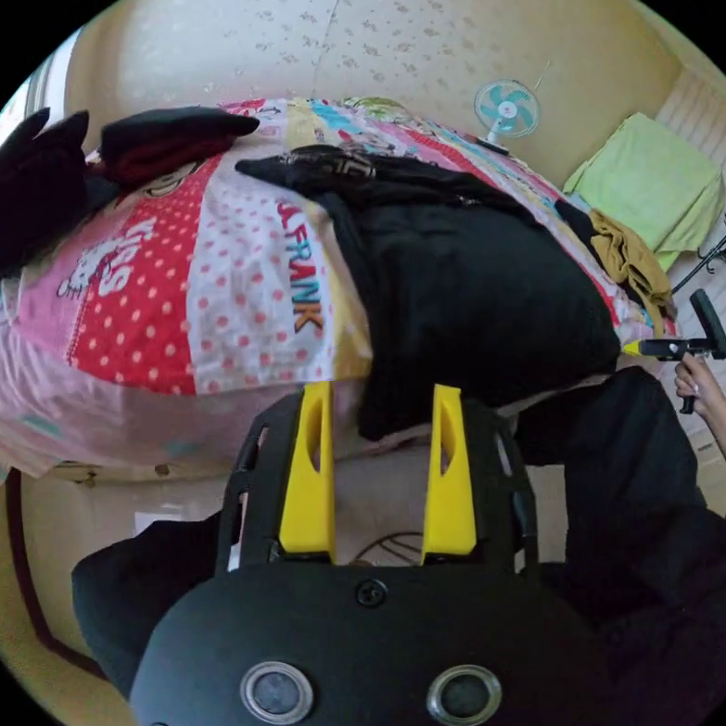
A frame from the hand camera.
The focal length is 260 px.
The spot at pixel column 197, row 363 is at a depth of 17 centimeters.
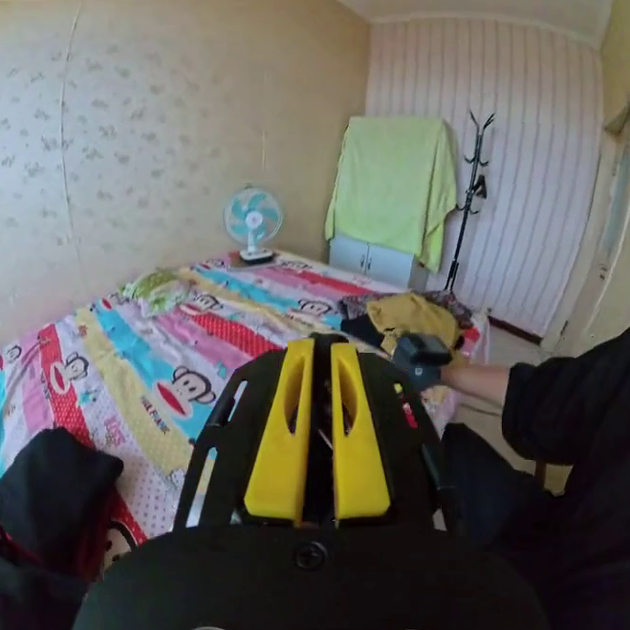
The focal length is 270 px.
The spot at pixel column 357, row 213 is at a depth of 231 centimeters.
